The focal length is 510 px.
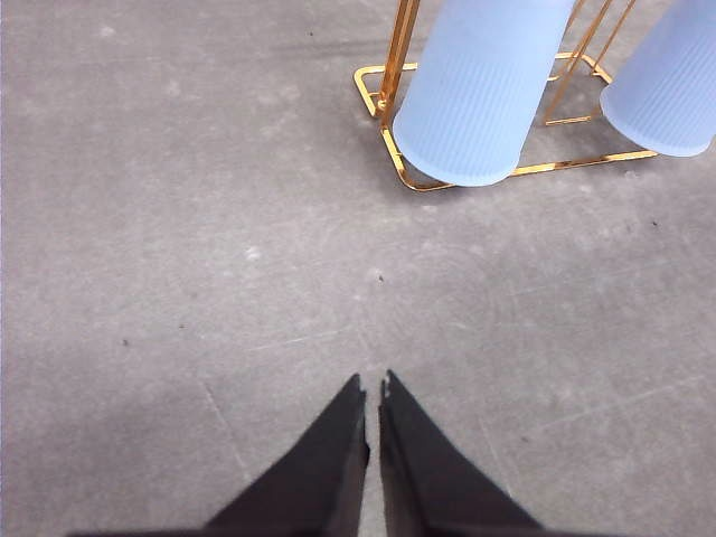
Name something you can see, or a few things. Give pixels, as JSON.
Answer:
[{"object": "rack", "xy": [386, 141]}]

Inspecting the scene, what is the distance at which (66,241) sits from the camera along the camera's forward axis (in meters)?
0.296

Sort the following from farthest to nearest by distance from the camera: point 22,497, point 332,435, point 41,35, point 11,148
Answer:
1. point 41,35
2. point 11,148
3. point 22,497
4. point 332,435

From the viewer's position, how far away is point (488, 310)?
31.7 centimetres

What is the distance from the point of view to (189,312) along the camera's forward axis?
0.284 m

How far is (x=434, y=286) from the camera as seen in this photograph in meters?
0.320

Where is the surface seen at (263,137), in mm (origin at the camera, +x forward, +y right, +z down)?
(364, -78, -94)

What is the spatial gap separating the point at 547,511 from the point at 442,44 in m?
0.246

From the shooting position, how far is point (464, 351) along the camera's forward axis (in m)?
0.299

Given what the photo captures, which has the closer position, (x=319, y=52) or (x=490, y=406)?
(x=490, y=406)

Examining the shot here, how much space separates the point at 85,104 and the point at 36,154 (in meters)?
0.053

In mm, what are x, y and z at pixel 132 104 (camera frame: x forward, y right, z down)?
(360, -169, -115)

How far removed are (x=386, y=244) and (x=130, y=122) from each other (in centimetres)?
19.6

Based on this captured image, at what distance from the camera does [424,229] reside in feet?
1.126

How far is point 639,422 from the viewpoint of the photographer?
0.960 feet

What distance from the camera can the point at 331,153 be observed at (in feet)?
1.203

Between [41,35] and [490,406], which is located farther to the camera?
[41,35]

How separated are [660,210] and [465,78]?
0.715 ft
